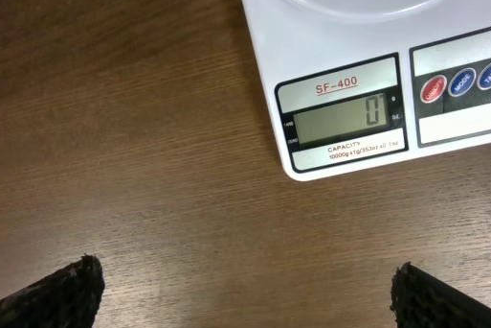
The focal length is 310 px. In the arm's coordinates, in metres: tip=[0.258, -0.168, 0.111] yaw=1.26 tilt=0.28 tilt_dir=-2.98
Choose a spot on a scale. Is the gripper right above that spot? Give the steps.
Scale: pixel (407, 78)
Going straight down, the gripper lands at: (275, 182)
Offset right in the image ≈ 0.072 m
Offset up in the image ≈ 0.067 m
Image right, in the arm's axes = (cos(yaw), sin(yaw)) = (cos(1.26), sin(1.26)) = (0.306, 0.952)
Image up, in the arm's axes = (-sin(yaw), cos(yaw)) = (-0.952, 0.306)
Move = offset right × image right + offset up × image up = 0.072 × (0.306, 0.952) + 0.067 × (-0.952, 0.306) = (-0.042, 0.089) m
Goal = tip + move = (0.258, -0.168) + (-0.042, 0.089) = (0.216, -0.079) m
Distance to move = √((-0.042)² + 0.089²) = 0.098 m
Lined up (within 0.02 m)? 0.098 ≥ 0.02, so no
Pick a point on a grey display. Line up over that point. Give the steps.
Grey display: pixel (351, 116)
Going straight down, the gripper lands at: (275, 182)
Offset right in the image ≈ 0.044 m
Offset up in the image ≈ 0.046 m
Image right, in the arm's axes = (cos(yaw), sin(yaw)) = (cos(1.26), sin(1.26)) = (0.306, 0.952)
Image up, in the arm's axes = (-sin(yaw), cos(yaw)) = (-0.952, 0.306)
Move = offset right × image right + offset up × image up = 0.044 × (0.306, 0.952) + 0.046 × (-0.952, 0.306) = (-0.030, 0.056) m
Goal = tip + move = (0.258, -0.168) + (-0.030, 0.056) = (0.228, -0.112) m
Distance to move = √((-0.030)² + 0.056²) = 0.064 m
Lined up already (within 0.02 m)? 0.064 ≥ 0.02, so no
